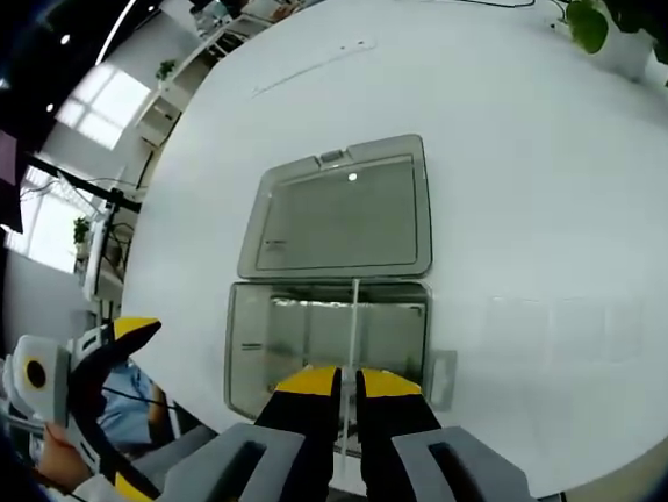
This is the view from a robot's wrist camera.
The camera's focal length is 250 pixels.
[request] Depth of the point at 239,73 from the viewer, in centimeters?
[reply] The depth of the point at 239,73 is 53.0 cm.
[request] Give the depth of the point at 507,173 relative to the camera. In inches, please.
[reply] The z-distance from the camera to the point at 507,173 is 6.3 in.
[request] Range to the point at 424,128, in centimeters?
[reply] The point at 424,128 lies at roughly 20.8 cm from the camera.
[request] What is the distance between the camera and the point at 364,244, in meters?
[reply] The point at 364,244 appears at a camera distance of 0.175 m.
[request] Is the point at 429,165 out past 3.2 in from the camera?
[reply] Yes.
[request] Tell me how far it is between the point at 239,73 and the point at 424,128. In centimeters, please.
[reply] The point at 239,73 and the point at 424,128 are 61.9 cm apart.
